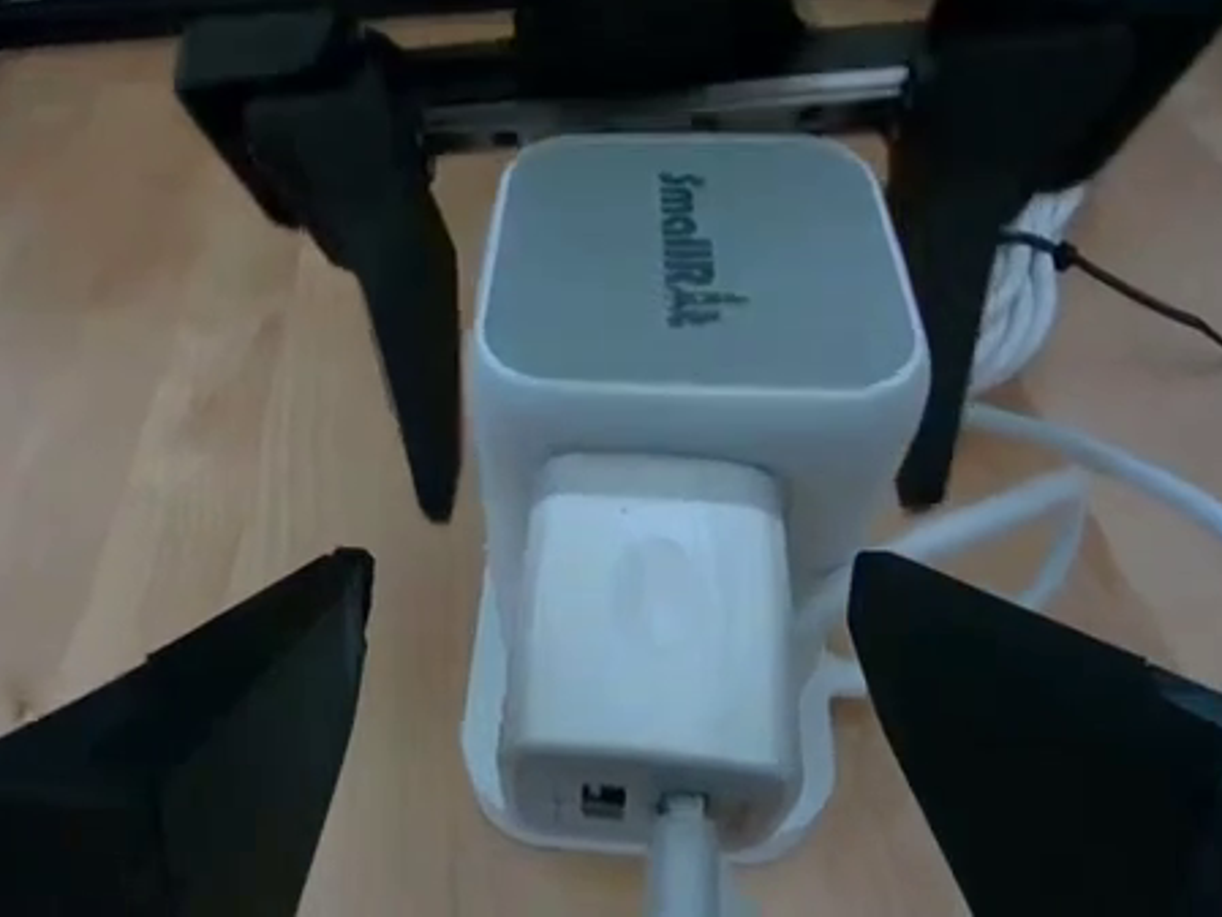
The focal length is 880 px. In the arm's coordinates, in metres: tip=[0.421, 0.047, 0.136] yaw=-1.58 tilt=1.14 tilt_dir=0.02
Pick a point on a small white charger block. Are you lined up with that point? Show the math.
Small white charger block: pixel (640, 616)
Spot straight below the gripper: (604, 590)
Offset right in the image ≈ 0.003 m
Offset up in the image ≈ -0.006 m
Image right, in the arm's axes = (cos(yaw), sin(yaw)) = (cos(-1.58), sin(-1.58)) = (-0.009, -1.000)
Image up, in the arm's axes = (-sin(yaw), cos(yaw)) = (1.000, -0.009)
Move = offset right × image right + offset up × image up = 0.003 × (-0.009, -1.000) + (-0.006) × (1.000, -0.009) = (-0.006, -0.003) m
Target = tip + move = (0.421, 0.047) + (-0.006, -0.003) = (0.415, 0.044) m
Distance to move = √((-0.006)² + (-0.003)²) = 0.007 m
Lined up (within 0.02 m)? 0.007 < 0.02, so yes
